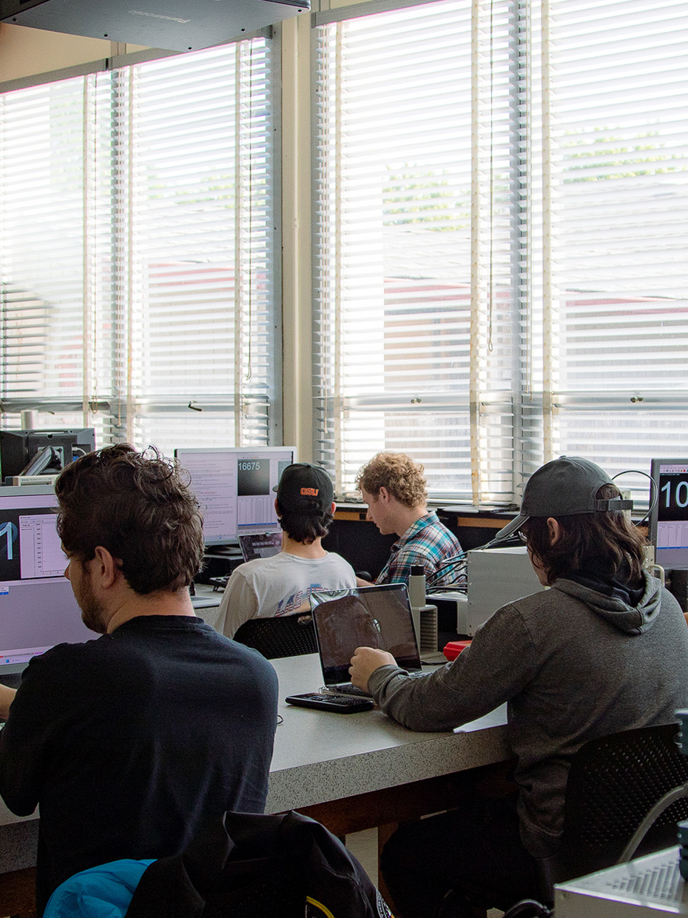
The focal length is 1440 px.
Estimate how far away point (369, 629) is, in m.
3.066
